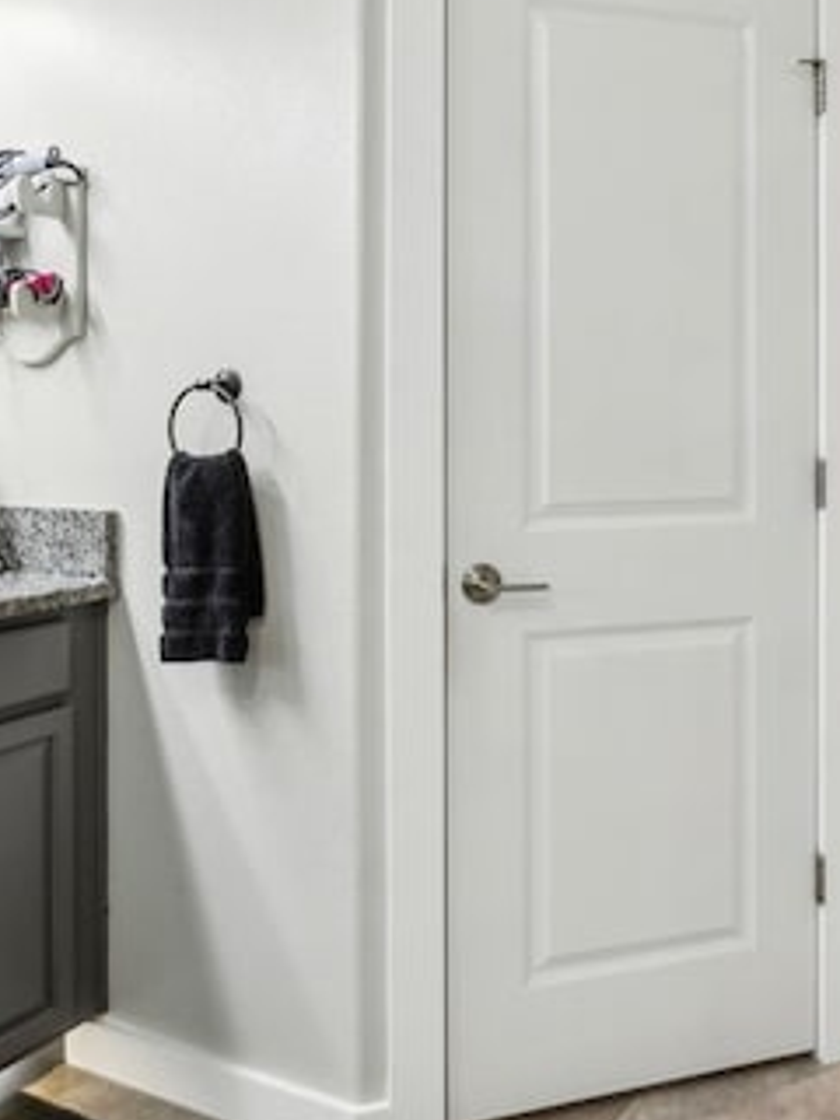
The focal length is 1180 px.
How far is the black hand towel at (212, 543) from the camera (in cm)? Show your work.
Edge pixels: (215, 452), (211, 662)
Real size ≈ 34.7 cm
Apparent size = √((215 - 211)² + (662 - 452)²) = 210 px
Distance = focal length · real size / apparent size = 1180 · 34.7 / 210 = 195.0 cm
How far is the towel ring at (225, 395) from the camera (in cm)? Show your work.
Edge pixels: (232, 369), (232, 448)
Real size ≈ 13.6 cm
Apparent size = 448 - 369 = 79 px
Distance = focal length · real size / apparent size = 1180 · 13.6 / 79 = 203.1 cm
